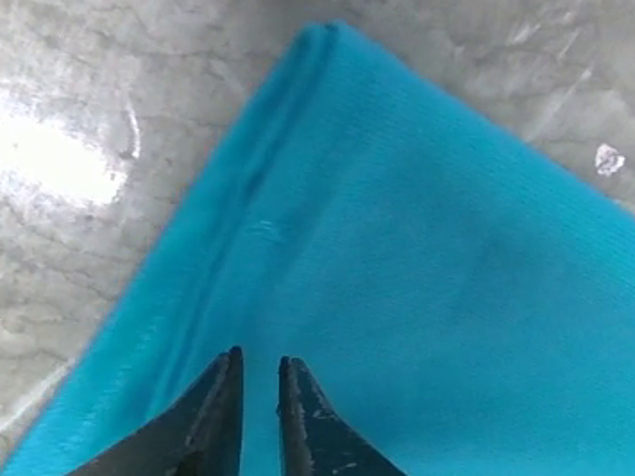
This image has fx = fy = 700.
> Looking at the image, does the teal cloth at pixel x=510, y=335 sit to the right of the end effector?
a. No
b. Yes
b
